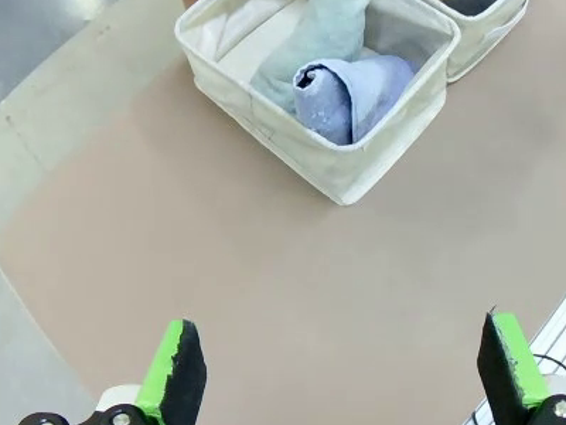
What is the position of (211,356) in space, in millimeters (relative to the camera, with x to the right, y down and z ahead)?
(-84, 165, 570)

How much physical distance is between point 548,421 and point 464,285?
51.4 centimetres

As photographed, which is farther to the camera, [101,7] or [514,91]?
[101,7]

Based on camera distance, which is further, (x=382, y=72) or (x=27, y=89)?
(x=27, y=89)

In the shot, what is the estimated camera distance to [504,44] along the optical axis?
66.4cm

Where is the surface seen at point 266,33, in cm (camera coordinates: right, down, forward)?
(-2.6, -25.1, 69.1)

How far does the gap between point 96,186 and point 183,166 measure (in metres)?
0.120

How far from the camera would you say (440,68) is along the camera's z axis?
0.535 meters

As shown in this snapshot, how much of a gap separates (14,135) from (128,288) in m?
1.390

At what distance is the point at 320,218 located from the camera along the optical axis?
0.610m

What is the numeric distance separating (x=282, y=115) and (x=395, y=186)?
0.182 m

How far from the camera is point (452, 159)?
0.619 metres

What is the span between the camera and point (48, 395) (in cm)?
137.0

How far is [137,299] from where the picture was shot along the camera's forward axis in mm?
597

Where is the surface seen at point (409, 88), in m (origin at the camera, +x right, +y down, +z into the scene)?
(0.130, -0.128, 0.506)

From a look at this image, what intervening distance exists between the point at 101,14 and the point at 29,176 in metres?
0.711

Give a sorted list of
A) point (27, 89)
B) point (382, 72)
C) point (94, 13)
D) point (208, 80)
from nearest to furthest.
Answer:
point (382, 72) < point (208, 80) < point (27, 89) < point (94, 13)

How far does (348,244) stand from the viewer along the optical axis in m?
0.598

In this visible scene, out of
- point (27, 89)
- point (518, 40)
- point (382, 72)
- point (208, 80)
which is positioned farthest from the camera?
point (27, 89)

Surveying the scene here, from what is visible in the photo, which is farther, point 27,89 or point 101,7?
point 101,7

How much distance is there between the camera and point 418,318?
0.566m

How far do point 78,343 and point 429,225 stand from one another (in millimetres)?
452

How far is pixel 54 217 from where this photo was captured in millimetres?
636
